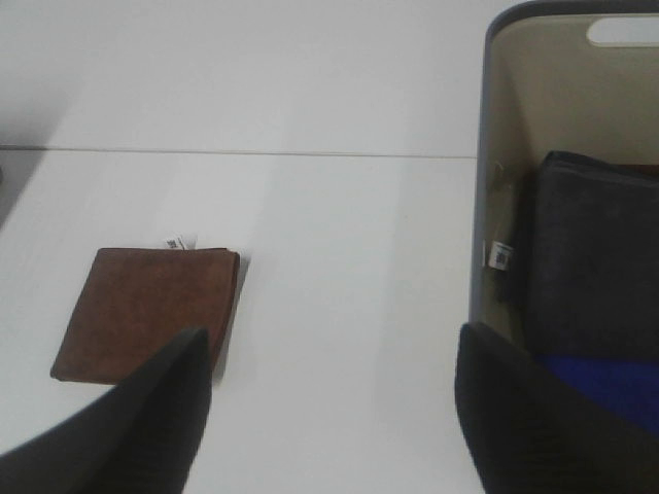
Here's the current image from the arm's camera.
Would the gripper still be short of the dark folded cloth near (592, 256) after advancing 6 inches in the direction it points?
yes
For the dark folded cloth near (592, 256), what's the left/right correction for the gripper?
right 9.4 inches
